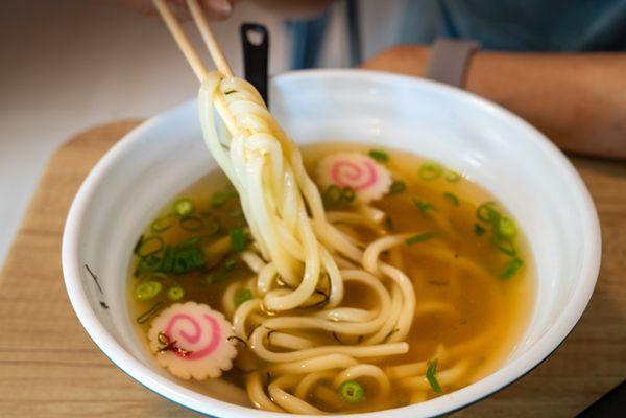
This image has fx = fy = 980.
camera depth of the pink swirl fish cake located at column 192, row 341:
41.5 cm
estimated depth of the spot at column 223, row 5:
49.1 cm
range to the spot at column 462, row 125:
48.3 cm
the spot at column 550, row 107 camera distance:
52.6 cm
